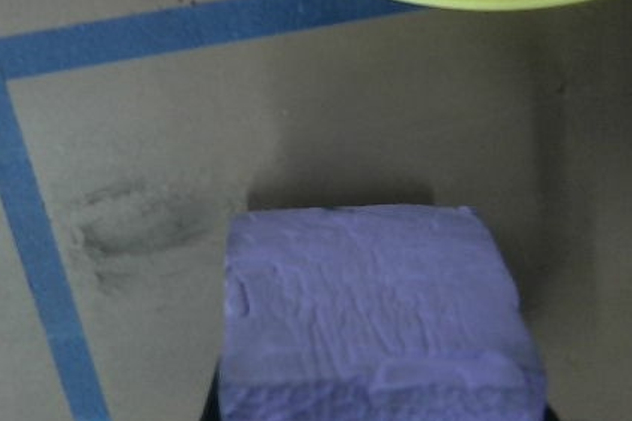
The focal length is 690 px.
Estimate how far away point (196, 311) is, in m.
0.186
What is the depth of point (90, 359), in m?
0.189
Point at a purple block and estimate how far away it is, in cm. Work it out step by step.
Pixel: (380, 366)
Opposite edges: (224, 347), (534, 347)
Size in pixels = 534 − 224 = 310 px
Real size ≈ 5.6 cm
Distance = focal length × real size ÷ size in pixels = 690 × 5.6 ÷ 310 = 12.5 cm
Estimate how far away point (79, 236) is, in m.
0.177
